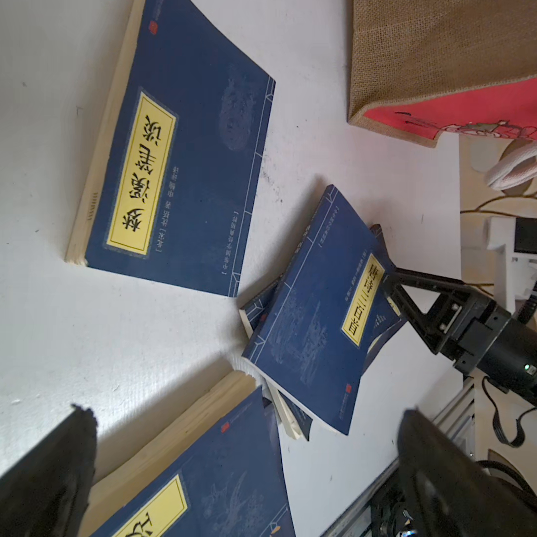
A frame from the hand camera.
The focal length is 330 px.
If I'm the end effector, what's the offset to the yellow label at 152,133 from my fingertips (m)? Use signs: + is right and down and forward.
-0.062, -0.049, 0.158

Lateral offset, tool tip to the book at 168,195 (m)? Positive means right.
-0.054

Looking at this wrist-camera photo, should the end effector go up or down to be pointed right at the book at 168,195?
up

How far in front of the tool tip does the book at 168,195 sit along the tool axis, ignoring sideways offset (m)?
0.152

